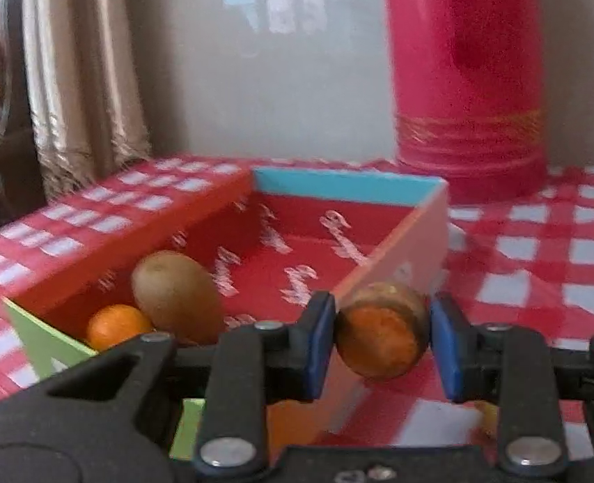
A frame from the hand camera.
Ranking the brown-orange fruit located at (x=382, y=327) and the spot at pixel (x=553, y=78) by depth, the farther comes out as the spot at pixel (x=553, y=78).
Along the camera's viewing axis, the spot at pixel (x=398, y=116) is 46.1cm out.
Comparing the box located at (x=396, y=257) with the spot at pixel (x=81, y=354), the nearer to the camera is the spot at pixel (x=81, y=354).
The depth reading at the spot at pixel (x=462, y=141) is 41.2cm.
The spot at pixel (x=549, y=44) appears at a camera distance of 46.6cm.
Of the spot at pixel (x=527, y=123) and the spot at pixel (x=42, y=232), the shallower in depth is the spot at pixel (x=527, y=123).
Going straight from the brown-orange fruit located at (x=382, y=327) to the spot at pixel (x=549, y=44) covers 47.3cm.
